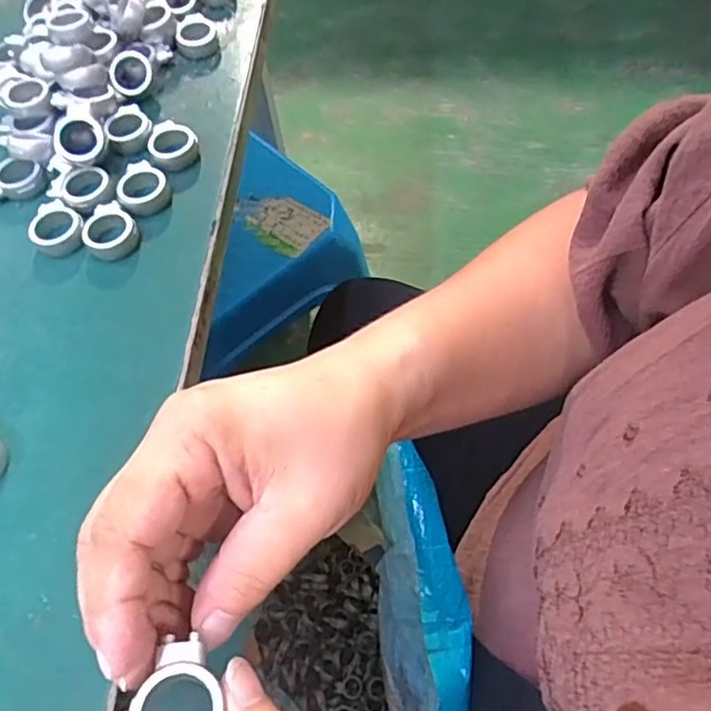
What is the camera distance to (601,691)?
18.8 centimetres

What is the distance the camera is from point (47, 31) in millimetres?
367

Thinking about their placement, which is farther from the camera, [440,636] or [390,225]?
[390,225]

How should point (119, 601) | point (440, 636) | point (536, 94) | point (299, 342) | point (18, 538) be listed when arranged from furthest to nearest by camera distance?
point (536, 94)
point (299, 342)
point (440, 636)
point (18, 538)
point (119, 601)

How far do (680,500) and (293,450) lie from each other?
117 millimetres

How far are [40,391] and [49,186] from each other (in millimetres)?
123

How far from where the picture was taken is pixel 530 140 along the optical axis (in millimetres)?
1347

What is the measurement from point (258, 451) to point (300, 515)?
24 millimetres

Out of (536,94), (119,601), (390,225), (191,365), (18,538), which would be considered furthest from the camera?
(536,94)

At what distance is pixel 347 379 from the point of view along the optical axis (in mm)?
213

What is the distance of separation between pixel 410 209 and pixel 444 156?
6.51 inches

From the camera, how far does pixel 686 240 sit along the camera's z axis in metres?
0.24

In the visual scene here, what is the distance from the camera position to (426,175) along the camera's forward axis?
130.9 centimetres

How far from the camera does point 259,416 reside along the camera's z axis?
19.4cm

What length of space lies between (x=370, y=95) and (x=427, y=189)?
0.32 meters

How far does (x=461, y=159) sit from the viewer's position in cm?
132.5

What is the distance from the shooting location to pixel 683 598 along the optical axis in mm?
180

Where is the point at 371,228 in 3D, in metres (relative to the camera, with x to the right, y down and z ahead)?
(0.031, -0.250, 1.240)

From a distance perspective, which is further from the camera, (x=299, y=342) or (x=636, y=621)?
(x=299, y=342)

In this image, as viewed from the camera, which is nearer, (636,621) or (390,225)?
(636,621)

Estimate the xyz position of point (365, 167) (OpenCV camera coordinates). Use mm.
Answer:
(21, -394, 1314)

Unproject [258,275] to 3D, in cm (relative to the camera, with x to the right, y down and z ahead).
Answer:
(-9.6, -7.9, 62.1)

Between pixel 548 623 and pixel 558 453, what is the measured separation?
0.08 metres
